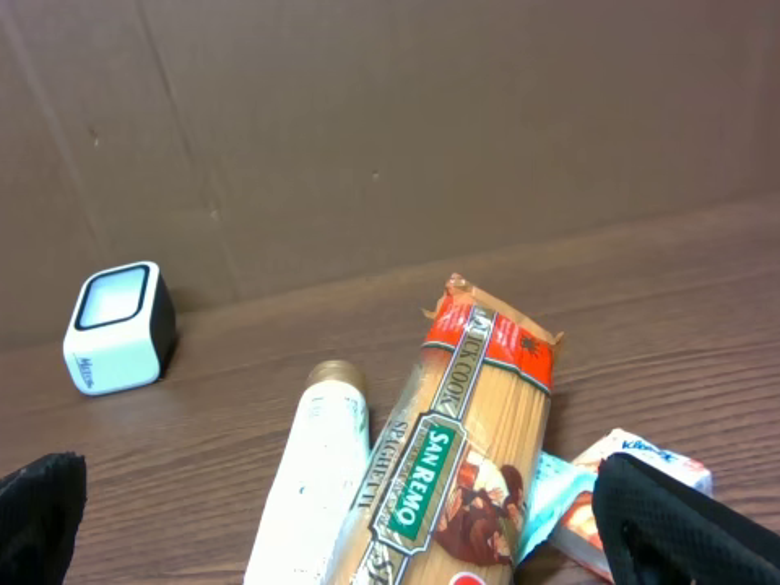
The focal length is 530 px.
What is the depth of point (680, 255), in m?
0.501
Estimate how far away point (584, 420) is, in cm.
34.4
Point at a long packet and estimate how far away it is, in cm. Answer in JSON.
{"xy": [431, 530], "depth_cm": 22.8}
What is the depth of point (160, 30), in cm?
53.1
